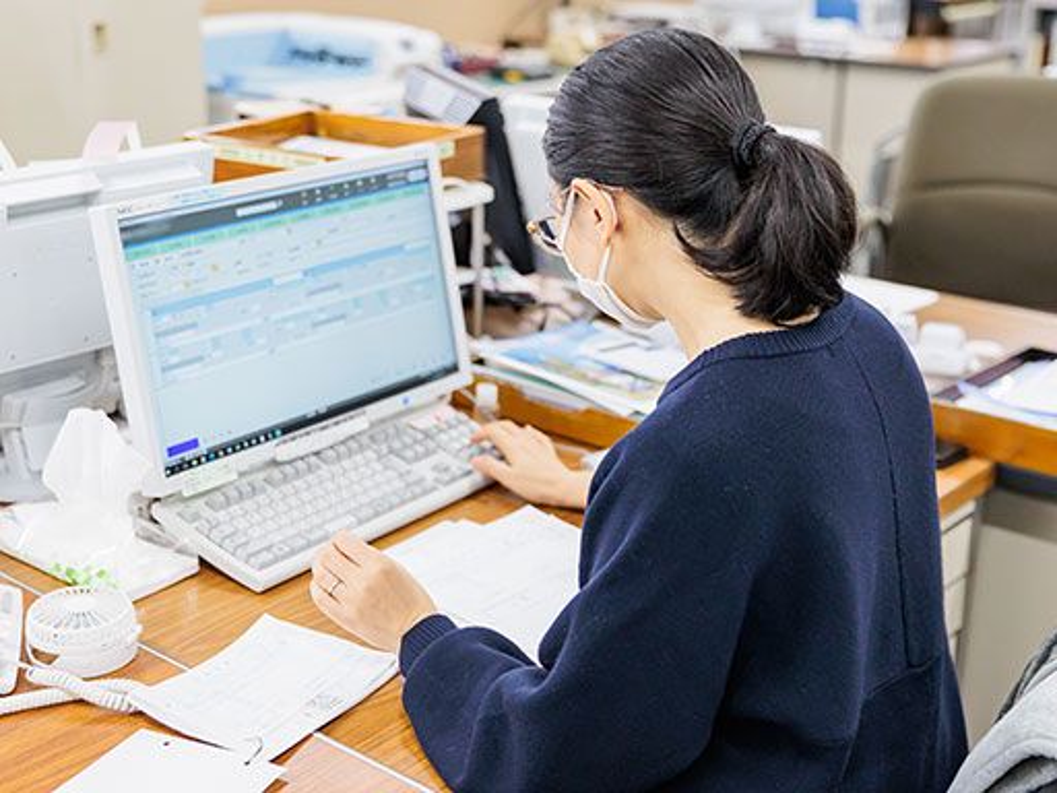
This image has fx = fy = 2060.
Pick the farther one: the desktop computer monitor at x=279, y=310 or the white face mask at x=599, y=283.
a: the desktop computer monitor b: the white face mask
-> a
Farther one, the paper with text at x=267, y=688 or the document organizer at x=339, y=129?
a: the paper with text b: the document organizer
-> b
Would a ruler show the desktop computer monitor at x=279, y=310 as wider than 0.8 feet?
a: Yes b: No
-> a
